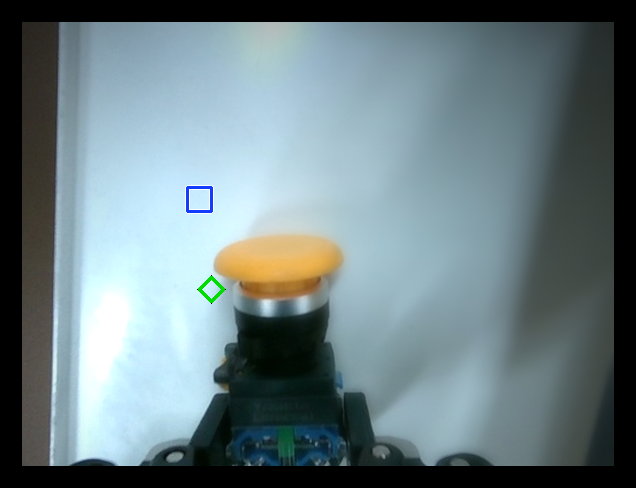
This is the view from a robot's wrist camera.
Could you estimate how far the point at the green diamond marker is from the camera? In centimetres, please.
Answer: 19.3
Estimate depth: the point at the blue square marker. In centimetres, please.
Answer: 18.7
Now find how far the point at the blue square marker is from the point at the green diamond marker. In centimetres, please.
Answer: 3.9
